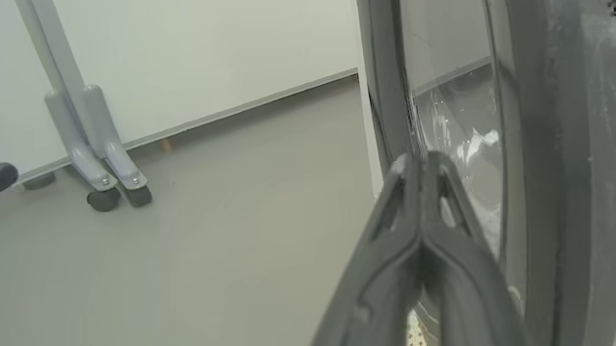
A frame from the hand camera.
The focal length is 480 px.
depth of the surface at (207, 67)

51.5 inches

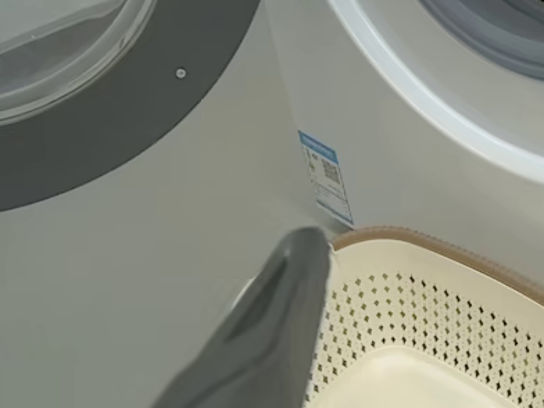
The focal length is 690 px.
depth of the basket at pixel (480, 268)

22.0 inches

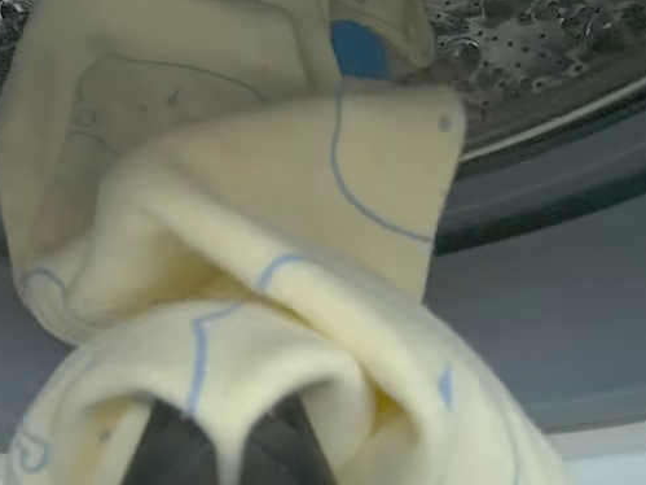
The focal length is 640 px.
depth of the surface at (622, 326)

6.9 inches

